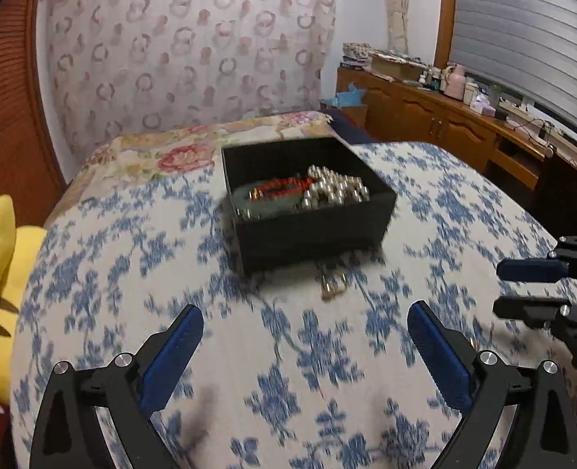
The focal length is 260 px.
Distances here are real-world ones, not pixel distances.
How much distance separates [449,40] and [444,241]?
2026mm

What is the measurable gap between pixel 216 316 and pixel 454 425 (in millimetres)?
184

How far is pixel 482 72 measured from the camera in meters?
1.11

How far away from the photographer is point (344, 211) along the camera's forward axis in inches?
7.18

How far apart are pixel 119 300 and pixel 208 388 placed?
0.355ft

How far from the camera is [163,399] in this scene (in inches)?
2.65

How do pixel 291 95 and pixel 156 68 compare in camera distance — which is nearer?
pixel 156 68

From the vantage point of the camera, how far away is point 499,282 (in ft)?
0.61

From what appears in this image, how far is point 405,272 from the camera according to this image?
20.2 centimetres

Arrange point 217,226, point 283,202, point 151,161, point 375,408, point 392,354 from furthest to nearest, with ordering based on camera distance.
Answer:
point 151,161
point 217,226
point 283,202
point 392,354
point 375,408

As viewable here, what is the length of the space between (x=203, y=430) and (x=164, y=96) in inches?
80.85

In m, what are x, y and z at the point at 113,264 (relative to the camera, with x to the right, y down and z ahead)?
(-0.169, 0.029, 0.204)

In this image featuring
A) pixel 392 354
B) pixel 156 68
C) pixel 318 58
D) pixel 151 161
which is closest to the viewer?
pixel 392 354

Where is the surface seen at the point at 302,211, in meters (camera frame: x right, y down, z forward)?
(0.009, -0.015, 0.172)

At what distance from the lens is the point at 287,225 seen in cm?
17.7

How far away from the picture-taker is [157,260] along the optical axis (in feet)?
0.69

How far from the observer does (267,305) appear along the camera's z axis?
0.595 ft

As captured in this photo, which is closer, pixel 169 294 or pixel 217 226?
pixel 169 294

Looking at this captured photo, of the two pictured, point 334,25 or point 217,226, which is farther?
point 334,25

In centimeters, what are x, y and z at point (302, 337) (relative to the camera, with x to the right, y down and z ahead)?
(0.8, 6.9, 16.3)

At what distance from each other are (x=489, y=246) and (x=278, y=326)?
0.24 meters

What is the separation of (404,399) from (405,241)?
150mm

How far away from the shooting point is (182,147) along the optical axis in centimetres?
106.8
